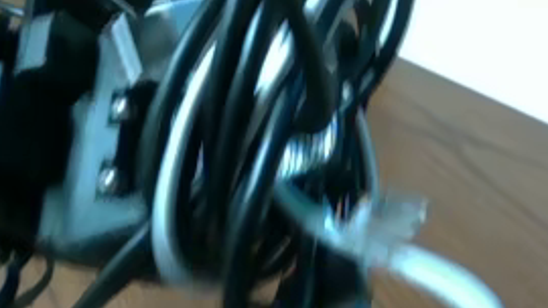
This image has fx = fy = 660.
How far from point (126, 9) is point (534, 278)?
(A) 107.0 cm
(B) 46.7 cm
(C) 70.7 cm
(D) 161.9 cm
(B) 46.7 cm
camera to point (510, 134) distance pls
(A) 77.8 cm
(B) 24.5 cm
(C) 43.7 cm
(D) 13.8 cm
(A) 77.8 cm
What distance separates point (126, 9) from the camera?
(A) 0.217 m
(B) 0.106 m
(A) 0.217 m
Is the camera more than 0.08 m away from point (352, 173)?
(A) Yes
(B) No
(A) Yes
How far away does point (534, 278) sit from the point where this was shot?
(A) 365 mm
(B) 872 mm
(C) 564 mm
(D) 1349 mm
(C) 564 mm
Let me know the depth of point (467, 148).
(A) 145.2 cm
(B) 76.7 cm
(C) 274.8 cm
(B) 76.7 cm
